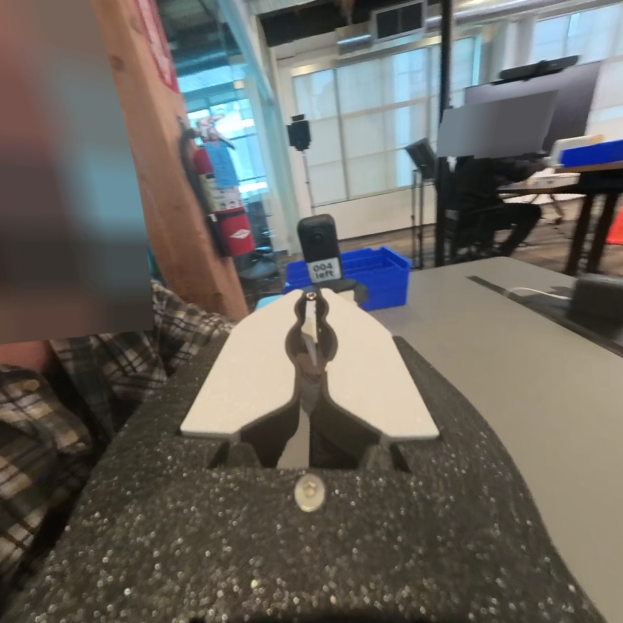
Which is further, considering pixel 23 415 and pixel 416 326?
pixel 416 326

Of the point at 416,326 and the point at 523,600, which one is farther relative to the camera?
the point at 416,326

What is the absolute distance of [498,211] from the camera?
6.860 feet

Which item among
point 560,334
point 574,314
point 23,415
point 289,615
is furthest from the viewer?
point 574,314

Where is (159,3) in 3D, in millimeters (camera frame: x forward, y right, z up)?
(2798, -1631, 3301)

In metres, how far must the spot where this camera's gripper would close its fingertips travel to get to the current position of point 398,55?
5.916

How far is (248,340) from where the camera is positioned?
0.091 metres

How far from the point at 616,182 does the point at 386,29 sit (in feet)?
11.692

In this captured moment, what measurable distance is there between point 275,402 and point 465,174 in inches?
101.43

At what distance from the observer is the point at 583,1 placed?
3.525m

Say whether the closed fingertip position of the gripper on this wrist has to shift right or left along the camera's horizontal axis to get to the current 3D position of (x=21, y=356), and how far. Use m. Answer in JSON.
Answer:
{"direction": "left", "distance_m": 0.291}

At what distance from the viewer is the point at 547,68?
10.347 ft

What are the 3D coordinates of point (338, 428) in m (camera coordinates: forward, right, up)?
(0.070, 0.007, -0.031)

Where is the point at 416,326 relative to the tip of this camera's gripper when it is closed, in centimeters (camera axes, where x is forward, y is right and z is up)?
(37.5, 20.8, -3.9)

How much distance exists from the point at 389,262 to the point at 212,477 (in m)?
0.713

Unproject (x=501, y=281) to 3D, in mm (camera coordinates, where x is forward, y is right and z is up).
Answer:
(634, 461, 73)

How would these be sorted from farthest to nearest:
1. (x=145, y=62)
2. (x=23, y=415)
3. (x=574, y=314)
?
(x=145, y=62) → (x=574, y=314) → (x=23, y=415)

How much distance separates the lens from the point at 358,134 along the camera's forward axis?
4.658m

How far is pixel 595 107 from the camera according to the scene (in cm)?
446.6

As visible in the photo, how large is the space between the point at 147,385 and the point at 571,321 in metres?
0.690

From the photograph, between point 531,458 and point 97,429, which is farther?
point 97,429

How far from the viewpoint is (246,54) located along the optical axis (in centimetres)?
275.8

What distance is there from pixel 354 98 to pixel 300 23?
52.37 inches

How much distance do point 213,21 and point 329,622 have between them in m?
4.834

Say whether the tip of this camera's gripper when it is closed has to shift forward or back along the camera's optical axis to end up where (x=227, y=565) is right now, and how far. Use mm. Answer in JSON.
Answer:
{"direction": "back", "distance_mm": 103}

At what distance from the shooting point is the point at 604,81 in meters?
4.315

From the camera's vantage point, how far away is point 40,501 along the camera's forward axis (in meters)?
0.242
